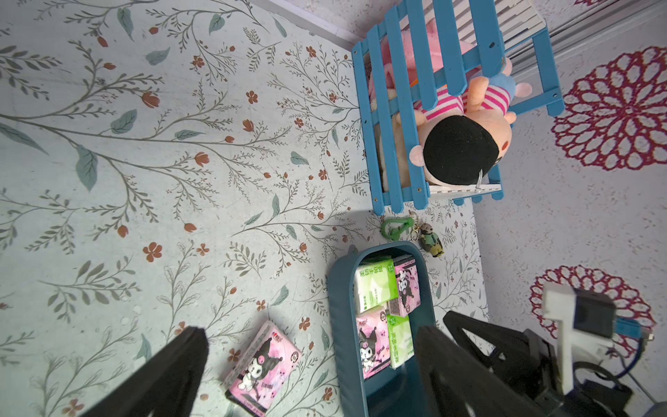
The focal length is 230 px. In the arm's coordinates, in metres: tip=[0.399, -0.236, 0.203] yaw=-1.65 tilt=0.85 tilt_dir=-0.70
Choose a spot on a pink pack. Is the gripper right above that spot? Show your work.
Pink pack: pixel (255, 379)
Spot straight below the gripper: (217, 285)
Gap right in the image ≈ 0.039 m
Gap up in the image ≈ -0.089 m
Image right, in the arm's axes = (cos(yaw), sin(yaw)) = (cos(-1.65), sin(-1.65)) = (-0.079, -0.997)
Image up, in the arm's axes = (-sin(yaw), cos(yaw)) = (0.997, -0.079)
Move = gap right × image right + gap up × image up = 0.039 × (-0.079, -0.997) + (-0.089) × (0.997, -0.079) = (-0.092, -0.032) m
Target = tip + move = (0.399, -0.236) + (-0.092, -0.032) = (0.307, -0.268) m
Length of the move = √((-0.092)² + (-0.032)²) = 0.097 m
Lined up (within 0.02 m)? 0.097 ≥ 0.02, so no
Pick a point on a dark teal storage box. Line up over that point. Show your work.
Dark teal storage box: pixel (390, 394)
Spot straight below the gripper: (217, 285)
Gap right in the image ≈ 0.268 m
Gap up in the image ≈ -0.172 m
Image right, in the arm's axes = (cos(yaw), sin(yaw)) = (cos(-1.65), sin(-1.65)) = (-0.079, -0.997)
Image up, in the arm's axes = (-sin(yaw), cos(yaw)) = (0.997, -0.079)
Move = gap right × image right + gap up × image up = 0.268 × (-0.079, -0.997) + (-0.172) × (0.997, -0.079) = (-0.193, -0.254) m
Target = tip + move = (0.399, -0.236) + (-0.193, -0.254) = (0.206, -0.490) m
Length of the move = √((-0.193)² + (-0.254)²) = 0.319 m
Lined up before moving (within 0.02 m)? 0.319 ≥ 0.02, so no
